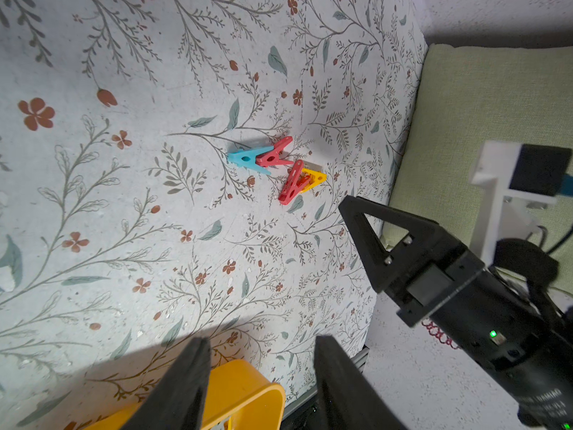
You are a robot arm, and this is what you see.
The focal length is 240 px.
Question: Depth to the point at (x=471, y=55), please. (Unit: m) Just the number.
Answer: 0.485

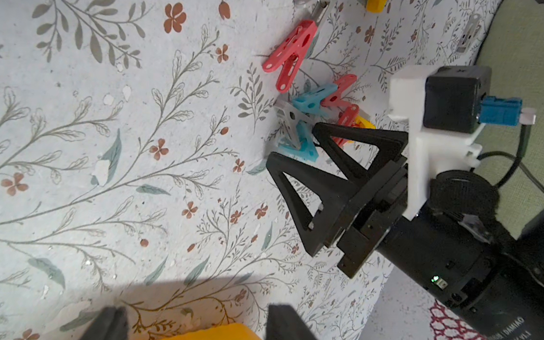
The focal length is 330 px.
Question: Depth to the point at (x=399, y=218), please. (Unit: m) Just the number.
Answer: 0.244

